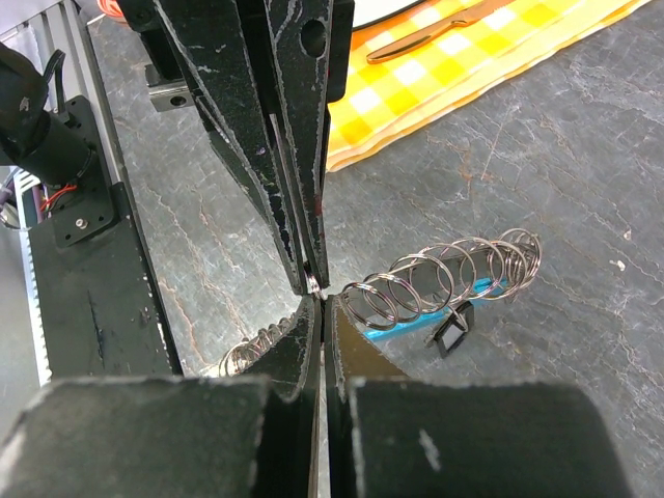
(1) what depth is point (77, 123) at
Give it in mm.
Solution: 470 mm.
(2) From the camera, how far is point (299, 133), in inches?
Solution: 4.8 in.
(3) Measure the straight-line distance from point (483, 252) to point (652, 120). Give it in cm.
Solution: 18.1 cm.
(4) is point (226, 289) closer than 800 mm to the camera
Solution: Yes.
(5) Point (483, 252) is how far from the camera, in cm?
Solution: 32.1 cm.
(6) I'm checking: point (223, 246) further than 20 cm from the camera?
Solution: Yes.
